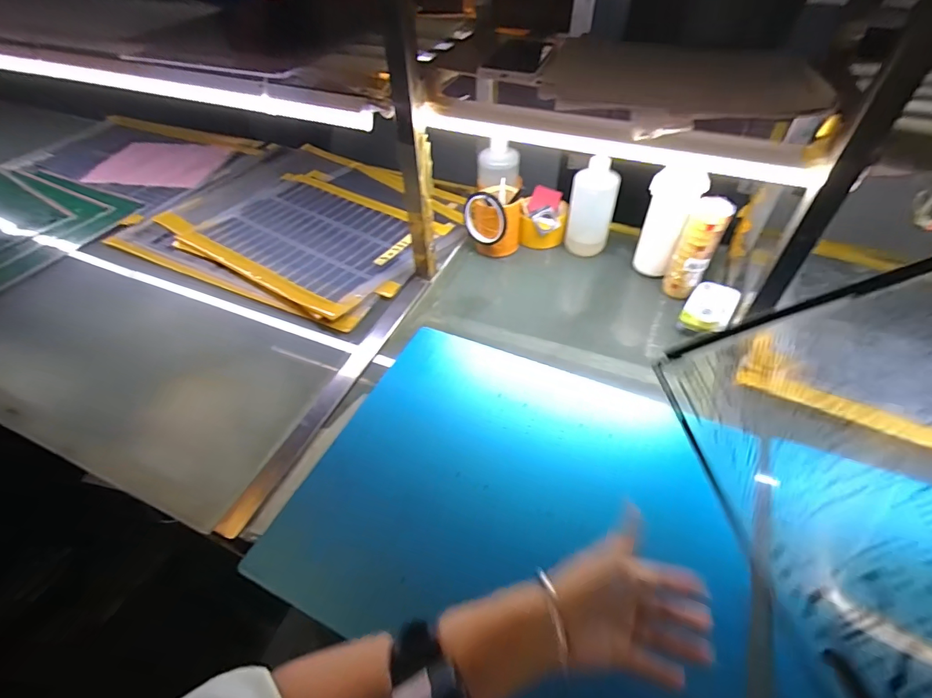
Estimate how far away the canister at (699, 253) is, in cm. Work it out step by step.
Opposite edges: (720, 196), (669, 297)
Real size: about 17.4 cm
Apparent size = sqrt((720 - 669)^2 + (297 - 196)^2) = 113 px
Focal length: about 450 px
Depth = focal length * real size / apparent size = 450 * 17.4 / 113 = 69.3 cm
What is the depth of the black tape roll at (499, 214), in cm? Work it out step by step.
Opposite edges: (485, 191), (485, 245)
Real size: about 9.5 cm
Apparent size = 245 - 191 = 54 px
Depth = focal length * real size / apparent size = 450 * 9.5 / 54 = 79.2 cm
